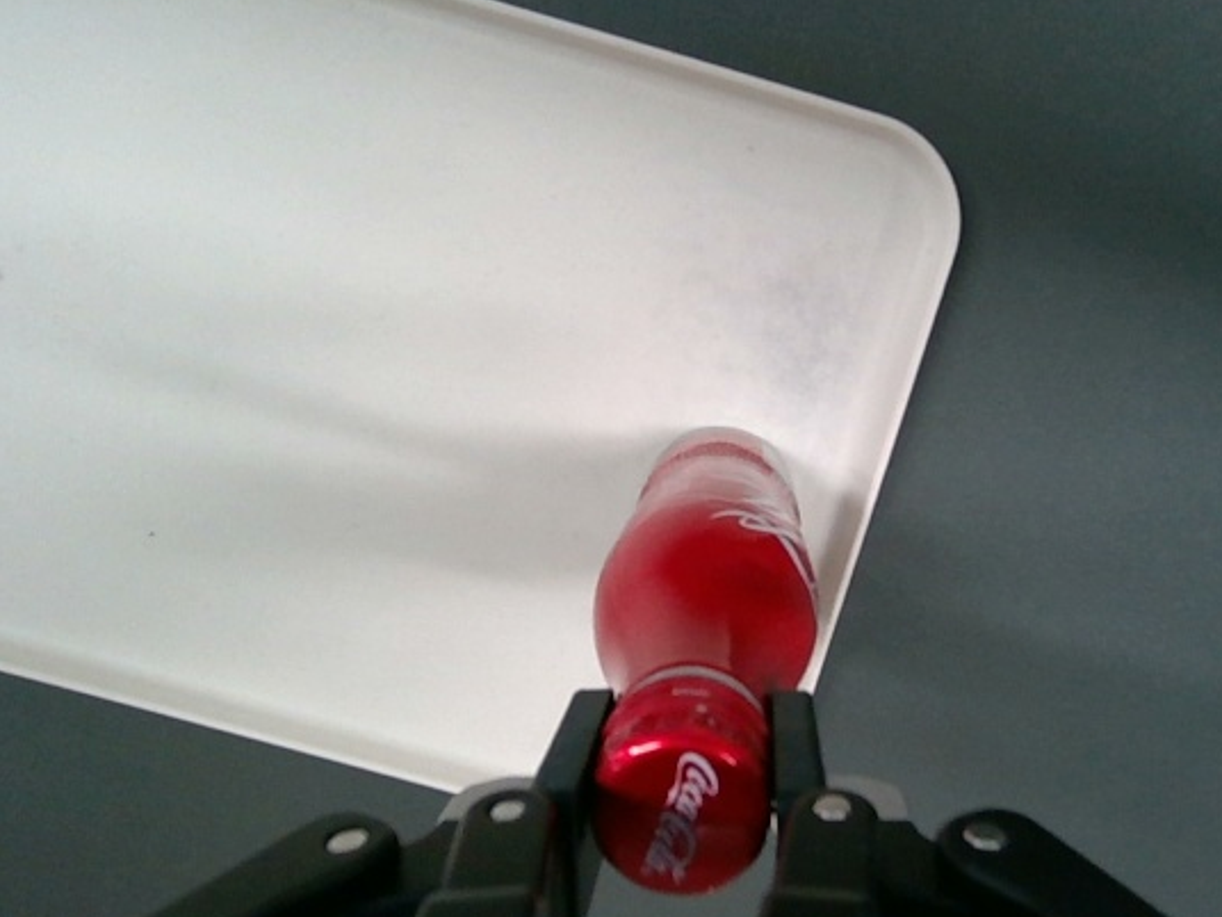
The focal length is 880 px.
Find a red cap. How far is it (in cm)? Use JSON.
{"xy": [682, 808], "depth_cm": 12.2}
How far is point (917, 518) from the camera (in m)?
0.308
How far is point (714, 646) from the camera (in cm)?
16.1
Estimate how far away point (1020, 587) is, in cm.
31.3
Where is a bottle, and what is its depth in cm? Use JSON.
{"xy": [707, 585], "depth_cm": 17.5}
